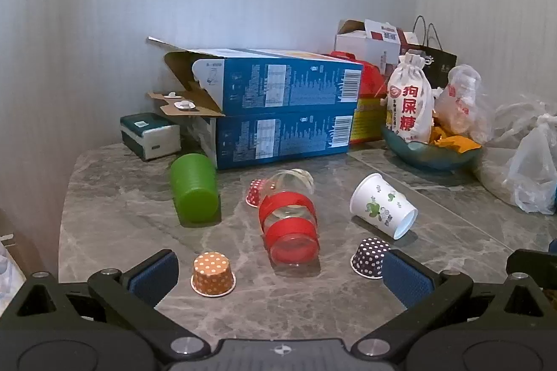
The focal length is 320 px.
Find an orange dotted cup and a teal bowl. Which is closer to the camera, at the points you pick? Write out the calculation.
Orange dotted cup: at (213, 274), depth ≈ 29.4 cm
Teal bowl: at (432, 153), depth ≈ 57.1 cm
Comparison: 29.4 < 57.1
Closer: orange dotted cup
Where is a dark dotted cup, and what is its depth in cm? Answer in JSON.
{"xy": [369, 257], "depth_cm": 33.5}
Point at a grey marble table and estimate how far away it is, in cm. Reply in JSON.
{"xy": [237, 303], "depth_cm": 29.6}
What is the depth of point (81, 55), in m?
0.54
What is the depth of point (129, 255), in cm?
34.0
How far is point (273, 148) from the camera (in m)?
0.60
